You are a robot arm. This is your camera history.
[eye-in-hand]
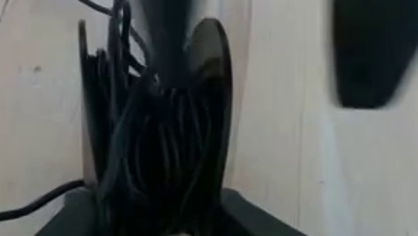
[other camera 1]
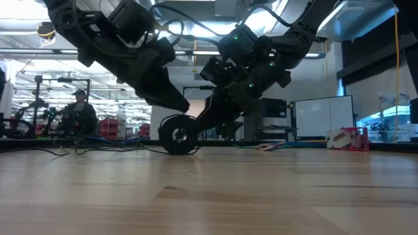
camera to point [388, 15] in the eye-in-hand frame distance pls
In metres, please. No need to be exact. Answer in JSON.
{"estimate_m": 0.08}

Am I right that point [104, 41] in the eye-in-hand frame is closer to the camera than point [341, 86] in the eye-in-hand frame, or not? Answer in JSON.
{"estimate": false}

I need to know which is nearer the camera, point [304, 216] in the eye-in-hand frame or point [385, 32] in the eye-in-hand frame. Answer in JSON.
{"estimate": "point [385, 32] in the eye-in-hand frame"}

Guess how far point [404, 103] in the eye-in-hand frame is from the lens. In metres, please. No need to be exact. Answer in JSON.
{"estimate_m": 0.20}

